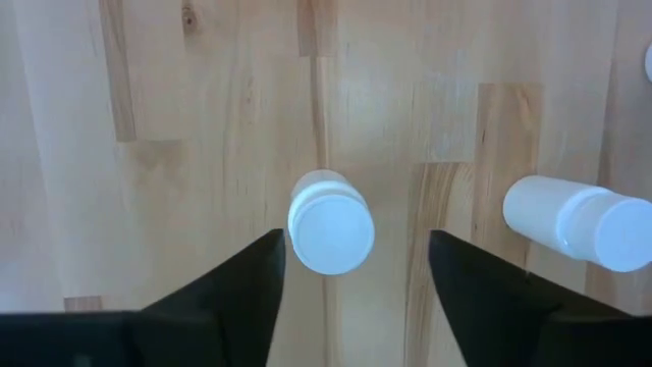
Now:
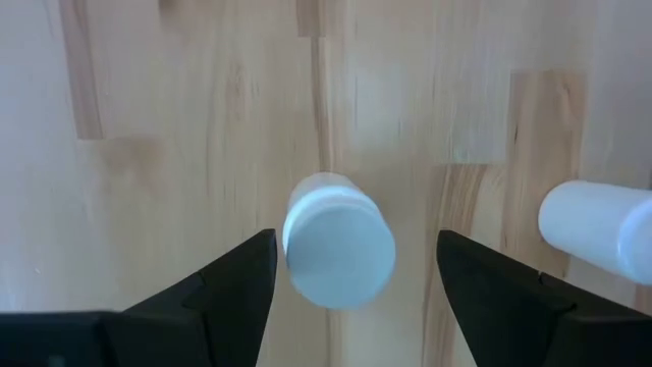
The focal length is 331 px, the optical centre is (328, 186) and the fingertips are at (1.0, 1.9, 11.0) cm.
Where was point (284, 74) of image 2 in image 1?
[288, 88]
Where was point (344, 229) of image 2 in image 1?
[337, 217]
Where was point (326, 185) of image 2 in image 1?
[323, 180]
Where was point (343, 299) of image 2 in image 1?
[335, 268]
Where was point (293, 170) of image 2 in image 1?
[295, 168]
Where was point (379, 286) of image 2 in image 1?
[362, 260]
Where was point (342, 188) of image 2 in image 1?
[336, 182]
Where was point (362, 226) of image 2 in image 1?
[350, 214]
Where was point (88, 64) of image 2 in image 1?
[125, 79]
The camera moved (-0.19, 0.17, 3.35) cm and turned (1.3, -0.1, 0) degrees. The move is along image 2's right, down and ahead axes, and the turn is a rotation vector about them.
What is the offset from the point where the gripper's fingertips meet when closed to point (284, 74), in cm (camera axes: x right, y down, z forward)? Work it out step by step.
Same point in image 1: (288, 88)
Lens distortion: small
Without the rotation = (288, 88) rotated by (-1.3, 0.1, 0) degrees = (289, 96)
Disparity in y = 96 - 74 = 22 px
Pixels from centre = 96 - 186 = -90 px
Depth = (focal length · move down - pixels from centre · move ahead) / disparity = (331 · 0.17 - (-90) · 3.35) / 22 = (56.27 - (-301.5)) / 22 = 357.77 / 22 = 16.3 cm
Right of the camera = (x - centre x) · depth / focal length = (284 - 328) · 16.3 / 331 = -2.2 cm
Down from the camera = (y - centre y) · depth / focal length = (74 - 186) · 16.3 / 331 = -5.5 cm
Offset = (right, down, depth) - fingertips = (-2.2, -5.5, 16.3) - (1.0, 1.9, 11.0) = (-3.2, -7.4, 5.3) cm
Between the fingers? no
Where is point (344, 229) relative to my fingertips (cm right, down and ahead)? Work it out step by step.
Same point in image 1: (337, 217)
Lens distortion: small
Without the rotation = (337, 217) rotated by (-1.3, 0.1, 0) degrees = (338, 225)
Disparity in x = 338 - 344 = -6 px, too small to triangulate
Depth ≈ 10.7 cm
Right of the camera = (x - centre x) · depth / focal length = (344 - 328) · 10.7 / 331 = 0.5 cm
Down from the camera = (y - centre y) · depth / focal length = (229 - 186) · 10.7 / 331 = 1.4 cm
Offset = (right, down, depth) - fingertips = (0.5, 1.4, 10.7) - (1.0, 1.9, 11.0) = (-0.5, -0.5, -0.3) cm
Between the fingers? yes
